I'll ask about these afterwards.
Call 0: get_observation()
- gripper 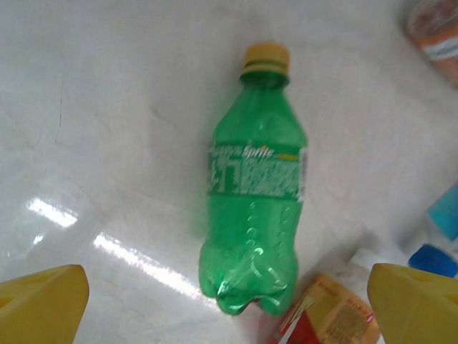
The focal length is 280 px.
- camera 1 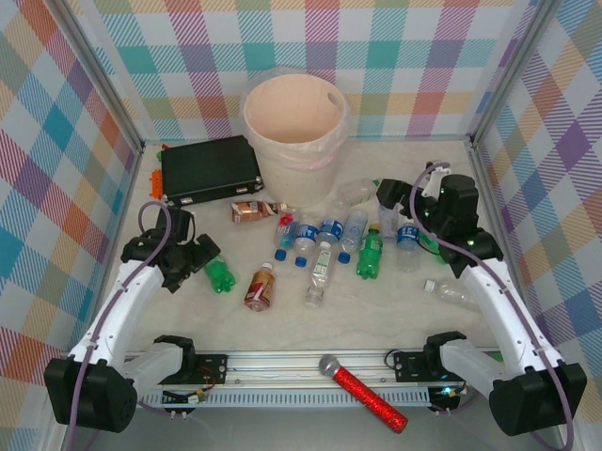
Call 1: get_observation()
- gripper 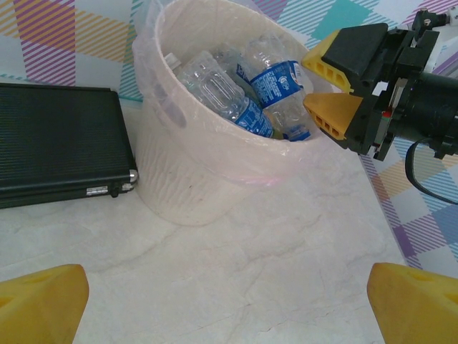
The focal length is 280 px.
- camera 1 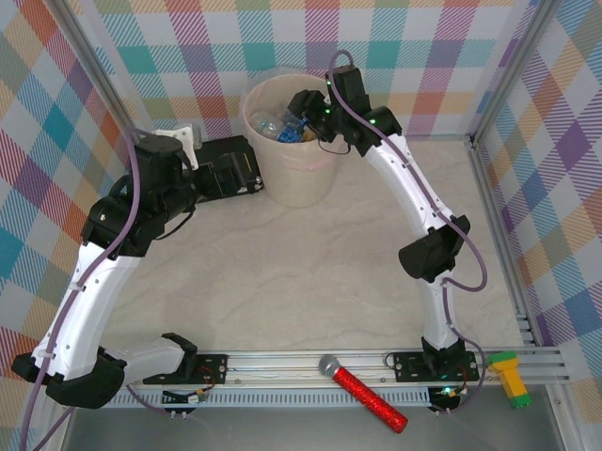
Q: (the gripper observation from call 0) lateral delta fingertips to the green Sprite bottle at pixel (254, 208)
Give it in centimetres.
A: right by 1.5
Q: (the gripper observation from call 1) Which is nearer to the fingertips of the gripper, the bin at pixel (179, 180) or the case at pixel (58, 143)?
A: bin
